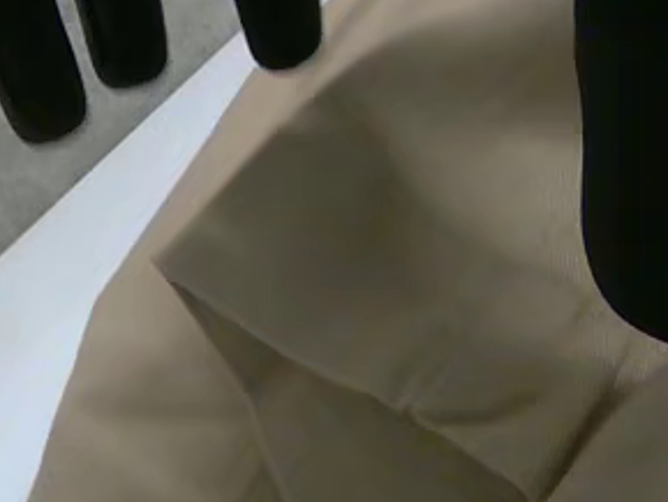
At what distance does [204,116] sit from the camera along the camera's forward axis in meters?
0.530

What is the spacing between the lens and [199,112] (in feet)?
1.785

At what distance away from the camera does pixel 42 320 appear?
40.7cm

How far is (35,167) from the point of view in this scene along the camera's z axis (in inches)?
22.51

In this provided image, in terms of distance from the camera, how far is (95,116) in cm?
60.0
